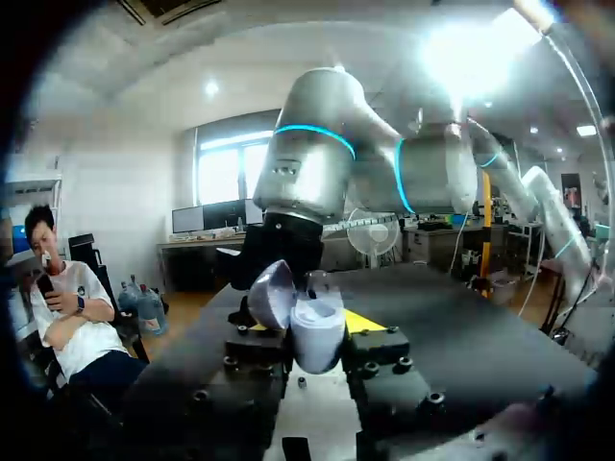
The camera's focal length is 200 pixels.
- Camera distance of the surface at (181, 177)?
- About 8.9 ft
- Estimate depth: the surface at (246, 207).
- About 8.2 ft
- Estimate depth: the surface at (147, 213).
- About 6.5 ft
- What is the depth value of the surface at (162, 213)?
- About 7.5 ft
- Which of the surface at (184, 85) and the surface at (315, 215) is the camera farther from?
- The surface at (184, 85)
